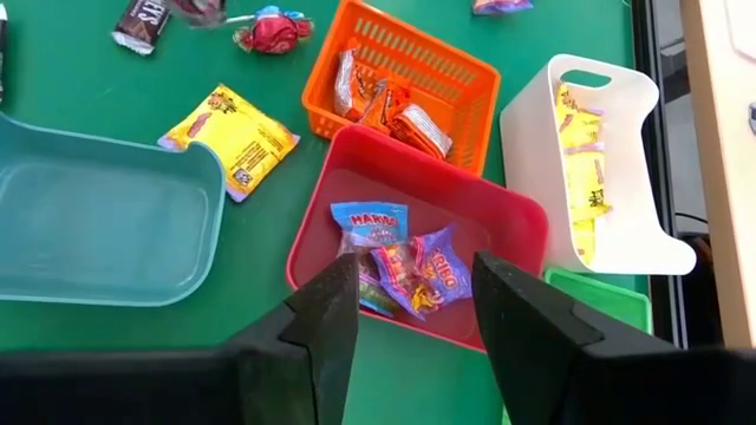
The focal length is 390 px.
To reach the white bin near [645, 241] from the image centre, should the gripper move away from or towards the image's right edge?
towards
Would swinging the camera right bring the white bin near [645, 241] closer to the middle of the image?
yes
